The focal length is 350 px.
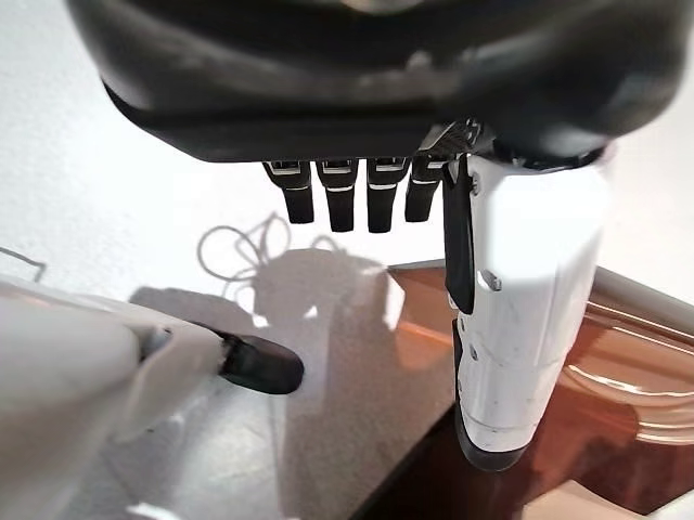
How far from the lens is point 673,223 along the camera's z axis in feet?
2.076

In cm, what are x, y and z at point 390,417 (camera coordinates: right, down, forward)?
(4.7, 22.6, 49.0)

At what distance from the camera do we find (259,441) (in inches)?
17.45

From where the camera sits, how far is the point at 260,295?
481 millimetres

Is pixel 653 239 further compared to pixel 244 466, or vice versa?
pixel 653 239

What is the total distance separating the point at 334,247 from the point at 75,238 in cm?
33.1

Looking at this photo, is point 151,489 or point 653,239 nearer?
point 151,489

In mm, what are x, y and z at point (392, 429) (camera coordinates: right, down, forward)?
(48, 241, 487)

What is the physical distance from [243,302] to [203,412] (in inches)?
5.51

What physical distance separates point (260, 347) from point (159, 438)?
15.5 centimetres

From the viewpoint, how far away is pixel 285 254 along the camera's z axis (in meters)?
0.502

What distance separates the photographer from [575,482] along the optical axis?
506 millimetres

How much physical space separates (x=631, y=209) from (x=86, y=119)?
0.873 meters

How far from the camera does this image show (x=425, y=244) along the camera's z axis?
1.857ft

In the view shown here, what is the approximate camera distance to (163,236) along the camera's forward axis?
467 mm

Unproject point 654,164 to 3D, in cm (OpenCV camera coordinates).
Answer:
(54.7, -16.7, 64.9)

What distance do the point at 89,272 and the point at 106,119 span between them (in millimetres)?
215

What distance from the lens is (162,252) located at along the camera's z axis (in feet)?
1.517

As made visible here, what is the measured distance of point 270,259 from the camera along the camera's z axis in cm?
49.5

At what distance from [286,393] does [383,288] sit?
0.647 ft
